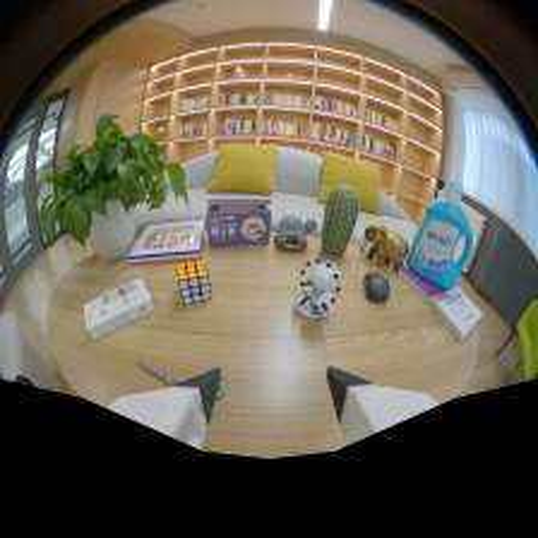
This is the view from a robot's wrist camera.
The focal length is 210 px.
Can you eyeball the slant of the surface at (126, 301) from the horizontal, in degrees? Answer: 1
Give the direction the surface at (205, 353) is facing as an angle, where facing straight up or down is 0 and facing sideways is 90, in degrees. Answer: 0
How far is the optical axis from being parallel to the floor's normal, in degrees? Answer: 56
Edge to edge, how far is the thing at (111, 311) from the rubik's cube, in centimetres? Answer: 5
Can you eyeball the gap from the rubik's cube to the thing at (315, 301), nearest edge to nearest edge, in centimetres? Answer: 15
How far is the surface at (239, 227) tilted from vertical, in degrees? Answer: 3
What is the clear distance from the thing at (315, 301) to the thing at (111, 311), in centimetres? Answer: 25
